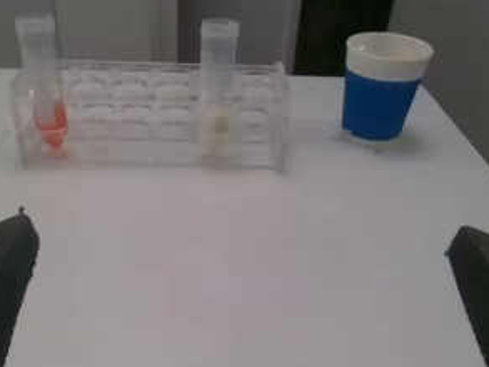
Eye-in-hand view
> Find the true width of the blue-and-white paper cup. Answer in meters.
0.063 m, roughly.
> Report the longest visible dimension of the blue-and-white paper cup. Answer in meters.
I'd guess 0.100 m.
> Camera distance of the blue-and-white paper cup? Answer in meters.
The blue-and-white paper cup sits about 0.516 m away.
